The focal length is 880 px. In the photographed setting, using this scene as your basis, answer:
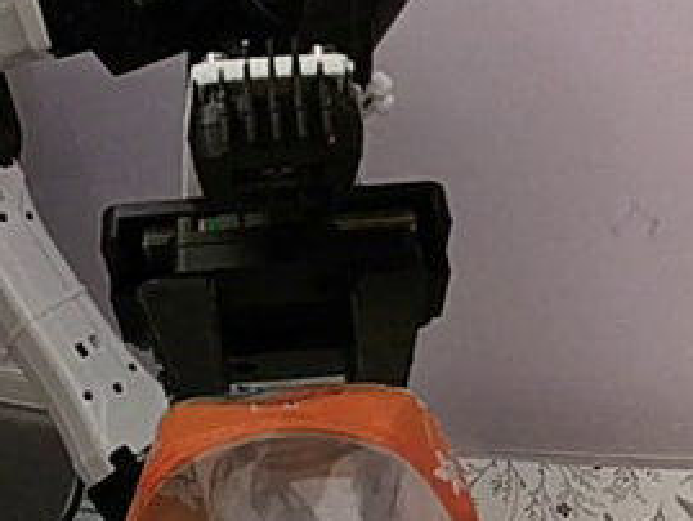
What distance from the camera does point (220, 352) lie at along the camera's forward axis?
22.9cm

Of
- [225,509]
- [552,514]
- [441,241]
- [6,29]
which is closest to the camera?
[225,509]

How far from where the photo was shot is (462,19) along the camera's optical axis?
573mm

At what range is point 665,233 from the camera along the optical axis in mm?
657

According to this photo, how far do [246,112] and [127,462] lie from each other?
333mm

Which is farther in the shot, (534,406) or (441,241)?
(534,406)

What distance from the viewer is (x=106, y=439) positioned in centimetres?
46.5

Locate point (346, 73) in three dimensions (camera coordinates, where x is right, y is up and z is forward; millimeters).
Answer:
(0, 41, 188)

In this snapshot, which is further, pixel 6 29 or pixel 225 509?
pixel 6 29

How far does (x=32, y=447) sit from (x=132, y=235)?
0.482m

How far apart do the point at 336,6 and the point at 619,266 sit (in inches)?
19.16

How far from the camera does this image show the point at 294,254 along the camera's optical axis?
0.234m

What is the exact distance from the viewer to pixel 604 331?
0.707 metres

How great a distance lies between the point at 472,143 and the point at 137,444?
12.47 inches

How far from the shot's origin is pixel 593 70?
0.590 meters

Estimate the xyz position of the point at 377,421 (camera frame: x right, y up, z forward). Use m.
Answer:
(0.006, -0.029, 0.159)

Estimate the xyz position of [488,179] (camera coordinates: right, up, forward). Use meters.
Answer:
(0.104, 0.059, 0.637)

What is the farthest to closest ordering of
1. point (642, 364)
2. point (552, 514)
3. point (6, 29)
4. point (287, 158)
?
point (642, 364), point (552, 514), point (6, 29), point (287, 158)

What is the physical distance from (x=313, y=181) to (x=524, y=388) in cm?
58.2

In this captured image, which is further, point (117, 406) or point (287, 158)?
point (117, 406)

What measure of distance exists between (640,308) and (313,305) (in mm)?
518

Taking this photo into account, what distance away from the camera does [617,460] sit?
2.551 feet

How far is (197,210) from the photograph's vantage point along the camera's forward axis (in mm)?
241
